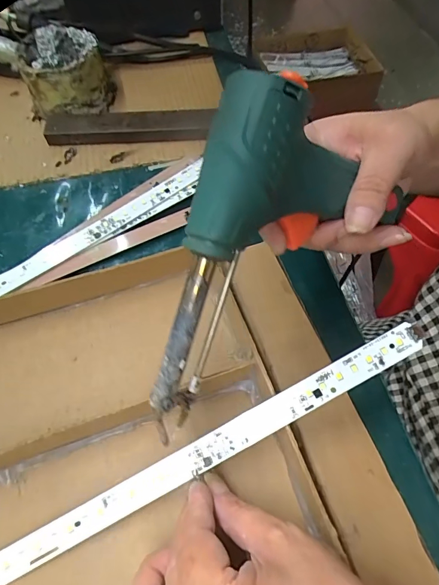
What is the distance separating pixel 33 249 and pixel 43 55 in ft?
0.650

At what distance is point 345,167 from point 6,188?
0.319 m

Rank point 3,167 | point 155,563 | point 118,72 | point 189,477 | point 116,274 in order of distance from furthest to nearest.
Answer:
point 118,72 → point 3,167 → point 116,274 → point 189,477 → point 155,563

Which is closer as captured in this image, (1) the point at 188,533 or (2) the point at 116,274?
(1) the point at 188,533

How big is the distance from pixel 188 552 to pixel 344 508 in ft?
0.369

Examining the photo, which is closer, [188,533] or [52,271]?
[188,533]

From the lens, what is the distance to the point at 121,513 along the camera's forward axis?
0.229m

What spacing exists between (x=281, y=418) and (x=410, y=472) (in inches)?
3.72

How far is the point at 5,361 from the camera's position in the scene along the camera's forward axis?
29.1 cm

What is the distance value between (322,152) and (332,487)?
200mm

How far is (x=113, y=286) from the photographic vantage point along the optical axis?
311mm

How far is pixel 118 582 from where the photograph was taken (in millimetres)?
224

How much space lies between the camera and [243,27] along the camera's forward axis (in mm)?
1766

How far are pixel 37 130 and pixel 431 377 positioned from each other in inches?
17.05

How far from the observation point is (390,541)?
9.00 inches

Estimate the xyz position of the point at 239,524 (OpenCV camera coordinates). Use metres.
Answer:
(0.010, 0.119, 0.201)

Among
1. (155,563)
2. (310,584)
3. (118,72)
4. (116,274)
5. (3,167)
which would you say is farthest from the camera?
(118,72)

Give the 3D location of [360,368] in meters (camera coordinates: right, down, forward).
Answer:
(0.083, 0.044, 0.231)

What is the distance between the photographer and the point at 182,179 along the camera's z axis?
0.369 m

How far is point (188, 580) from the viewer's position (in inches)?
6.53

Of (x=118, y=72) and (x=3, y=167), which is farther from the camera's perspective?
(x=118, y=72)

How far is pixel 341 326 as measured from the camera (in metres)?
0.301

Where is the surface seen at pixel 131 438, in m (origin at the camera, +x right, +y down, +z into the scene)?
(-0.059, 0.097, 0.262)
